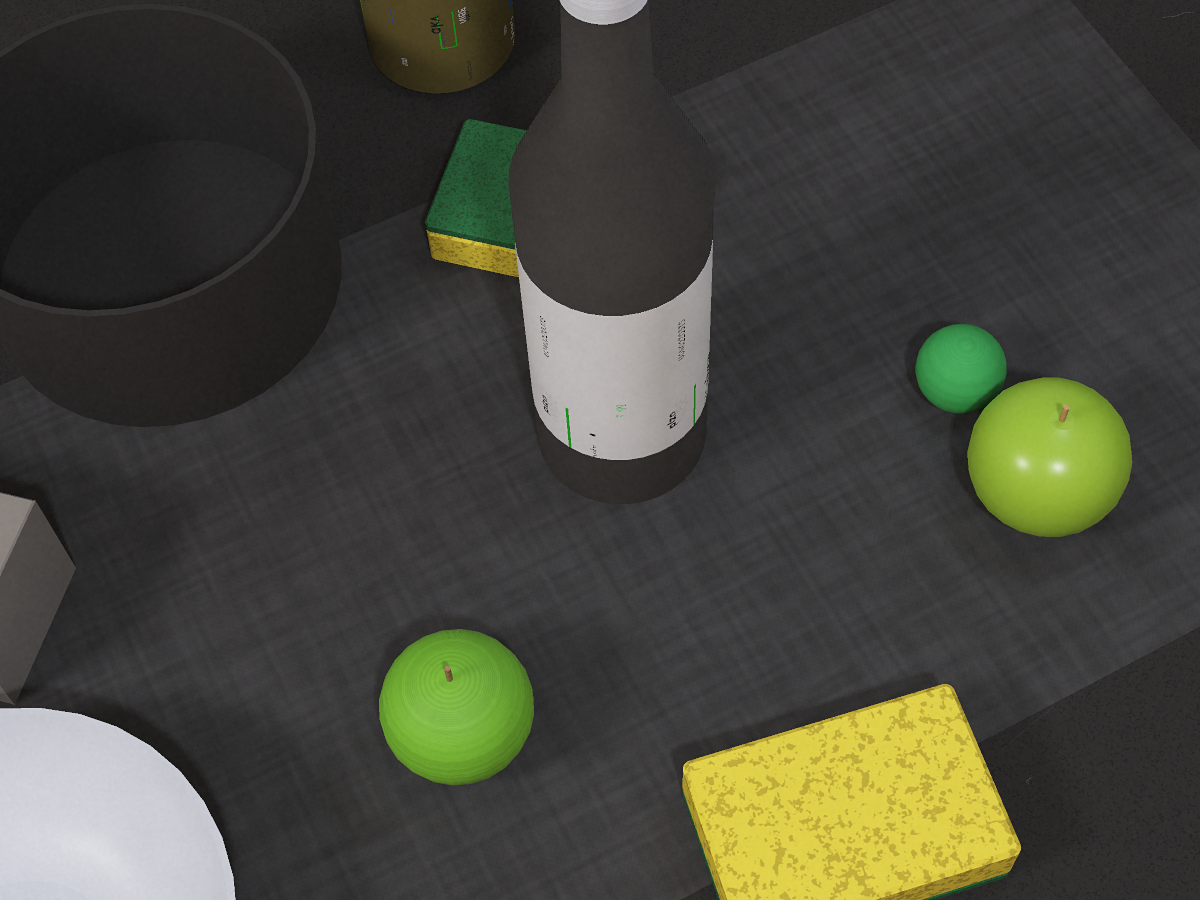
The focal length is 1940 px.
The sponge at (x=854, y=808) is at a depth of 753 mm.
The ball at (x=961, y=368) appears at a camera distance of 844 mm.
Looking through the camera, the spot at (x=578, y=423) is about 804 mm away.
The estimated distance from the spot at (x=610, y=755) to the ball at (x=961, y=368) is 226 mm.
The distance between the lens and the spot at (x=25, y=168) is 923 mm.
Of the spot at (x=214, y=841) and the spot at (x=498, y=171), the more remote from the camera is the spot at (x=498, y=171).
Going straight from the sponge at (x=854, y=808) to the spot at (x=578, y=423) covers 191 mm.
